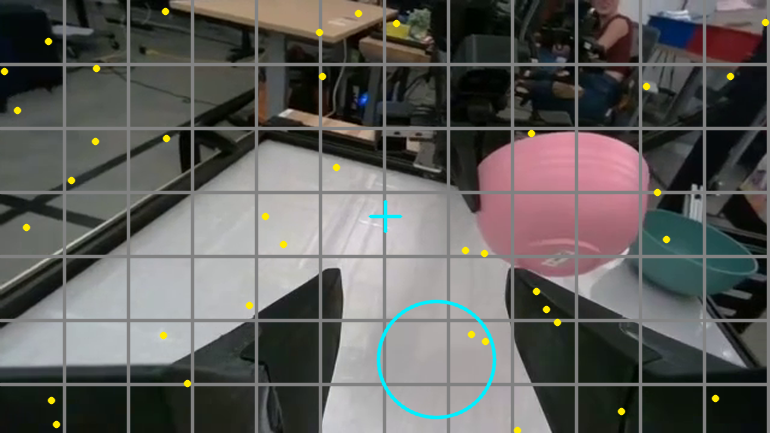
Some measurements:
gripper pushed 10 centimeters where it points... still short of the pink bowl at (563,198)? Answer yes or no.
yes
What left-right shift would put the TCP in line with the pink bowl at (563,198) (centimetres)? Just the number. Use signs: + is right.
+11.6
